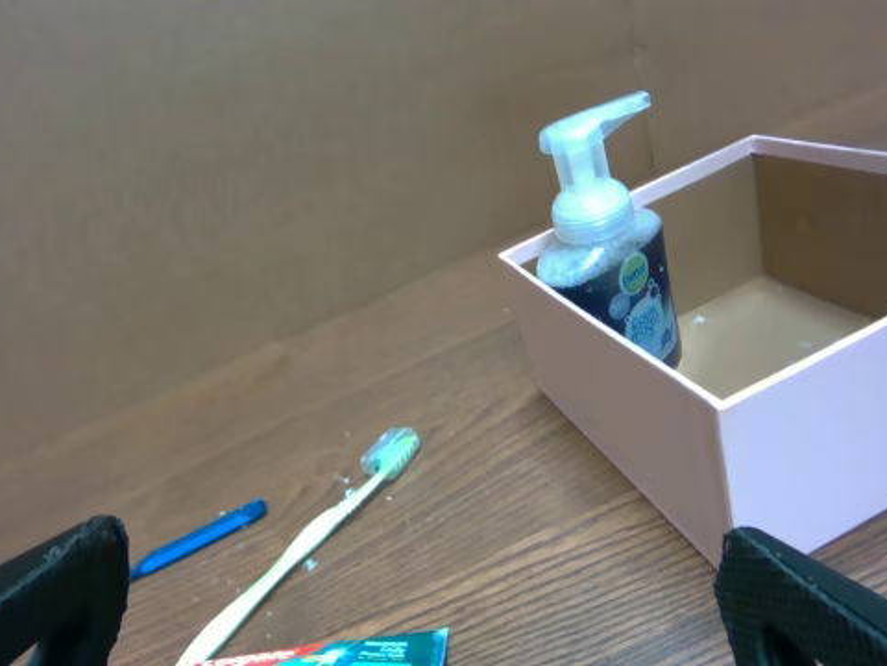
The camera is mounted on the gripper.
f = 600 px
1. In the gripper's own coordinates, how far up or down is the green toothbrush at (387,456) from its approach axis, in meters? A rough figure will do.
down by 0.17
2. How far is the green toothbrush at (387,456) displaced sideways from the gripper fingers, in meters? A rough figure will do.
left by 0.03
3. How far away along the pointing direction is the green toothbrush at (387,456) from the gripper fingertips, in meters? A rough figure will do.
0.24
